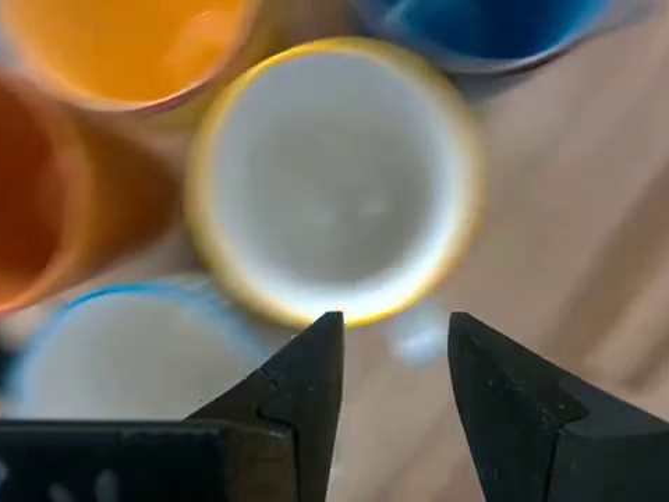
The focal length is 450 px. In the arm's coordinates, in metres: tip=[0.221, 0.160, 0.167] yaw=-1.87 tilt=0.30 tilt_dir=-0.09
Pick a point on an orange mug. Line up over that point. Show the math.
Orange mug: pixel (43, 195)
Going straight down, the gripper lands at: (401, 311)
Offset right in the image ≈ -0.182 m
Offset up in the image ≈ 0.043 m
Image right, in the arm's axes = (cos(yaw), sin(yaw)) = (cos(-1.87), sin(-1.87)) = (-0.295, -0.956)
Image up, in the arm's axes = (-sin(yaw), cos(yaw)) = (0.956, -0.295)
Move = offset right · image right + offset up · image up = -0.182 · (-0.295, -0.956) + 0.043 · (0.956, -0.295) = (0.095, 0.161) m
Target = tip + move = (0.221, 0.160) + (0.095, 0.161) = (0.316, 0.321) m
Length of the move = √(0.095² + 0.161²) = 0.187 m
Lined up to begin with (within 0.02 m)? 0.187 ≥ 0.02, so no
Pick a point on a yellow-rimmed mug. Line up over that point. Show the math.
Yellow-rimmed mug: pixel (137, 57)
Going straight down, the gripper lands at: (401, 311)
Offset right in the image ≈ -0.121 m
Offset up in the image ≈ 0.106 m
Image right, in the arm's axes = (cos(yaw), sin(yaw)) = (cos(-1.87), sin(-1.87)) = (-0.295, -0.956)
Image up, in the arm's axes = (-sin(yaw), cos(yaw)) = (0.956, -0.295)
Move = offset right · image right + offset up · image up = -0.121 · (-0.295, -0.956) + 0.106 · (0.956, -0.295) = (0.137, 0.084) m
Target = tip + move = (0.221, 0.160) + (0.137, 0.084) = (0.358, 0.244) m
Length of the move = √(0.137² + 0.084²) = 0.161 m
Lined up to begin with (within 0.02 m)? 0.161 ≥ 0.02, so no
